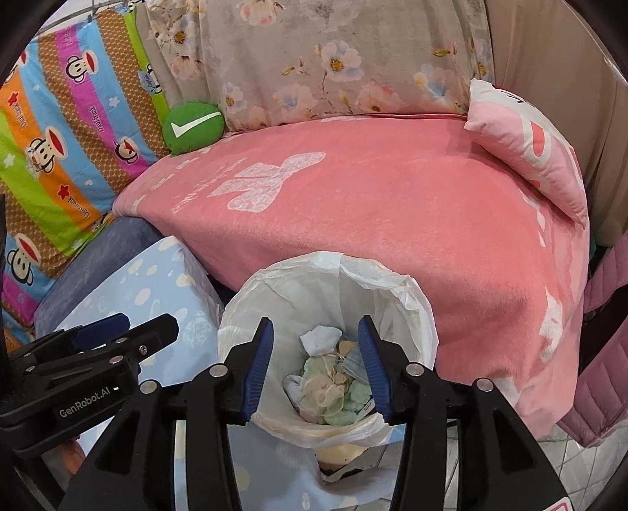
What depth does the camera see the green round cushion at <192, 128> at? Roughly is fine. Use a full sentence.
The green round cushion at <192, 128> has a depth from the camera of 40 in.
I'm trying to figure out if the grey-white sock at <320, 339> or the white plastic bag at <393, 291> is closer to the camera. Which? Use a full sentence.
From the camera's viewpoint, the closer of the grey-white sock at <320, 339> and the white plastic bag at <393, 291> is the white plastic bag.
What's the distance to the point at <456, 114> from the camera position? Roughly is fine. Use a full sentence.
The point at <456, 114> is at a depth of 24 in.
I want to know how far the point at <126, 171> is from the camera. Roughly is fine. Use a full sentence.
The distance between the lens and the point at <126, 171> is 34 in.
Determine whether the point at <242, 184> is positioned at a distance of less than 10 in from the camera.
nope
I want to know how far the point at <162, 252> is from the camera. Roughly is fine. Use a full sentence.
From where the picture was taken, the point at <162, 252> is about 20 in away.
